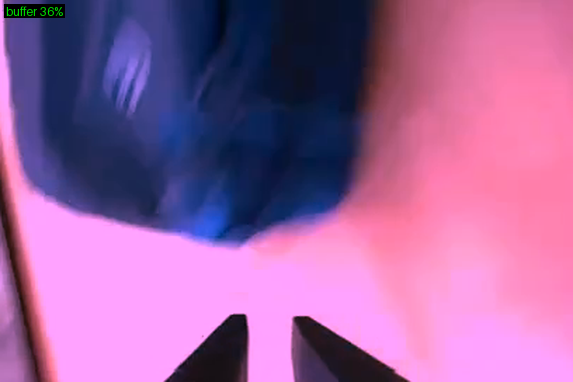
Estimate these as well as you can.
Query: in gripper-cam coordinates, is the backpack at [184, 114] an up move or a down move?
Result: Needs to go up.
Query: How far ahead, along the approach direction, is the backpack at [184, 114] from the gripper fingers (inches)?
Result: About 3.4 in.
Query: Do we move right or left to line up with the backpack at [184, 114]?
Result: I'd say left.
